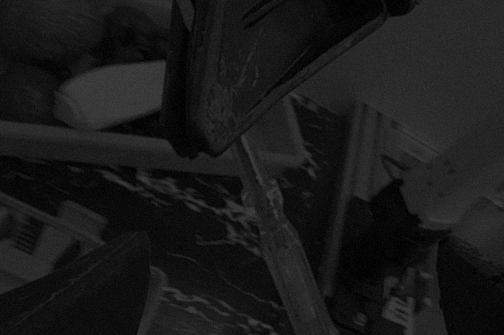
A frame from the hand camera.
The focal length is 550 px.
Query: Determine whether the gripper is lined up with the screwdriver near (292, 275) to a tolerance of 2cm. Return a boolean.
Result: false
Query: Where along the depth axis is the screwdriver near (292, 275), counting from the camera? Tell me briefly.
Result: Around 17.8cm.
